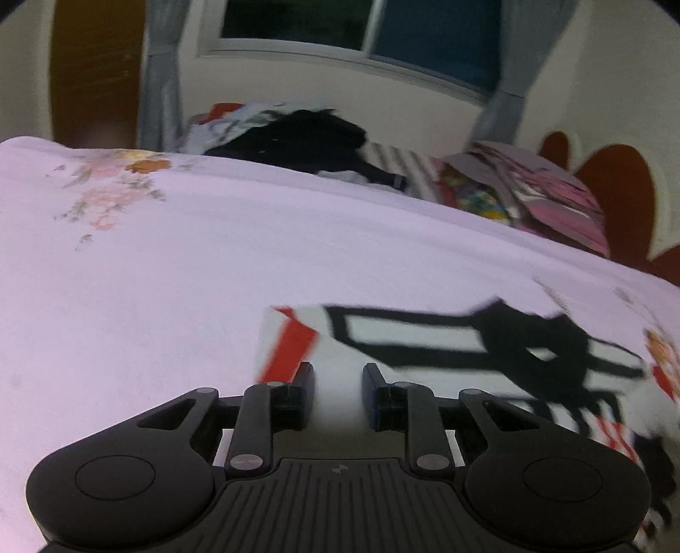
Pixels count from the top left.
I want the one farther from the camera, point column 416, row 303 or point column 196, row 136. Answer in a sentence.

Point column 196, row 136 is further away.

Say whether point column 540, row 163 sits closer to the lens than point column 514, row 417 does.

No

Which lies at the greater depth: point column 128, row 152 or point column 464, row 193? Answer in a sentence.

Point column 464, row 193 is deeper.

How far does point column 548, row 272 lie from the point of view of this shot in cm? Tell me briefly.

32.0 centimeters from the camera.

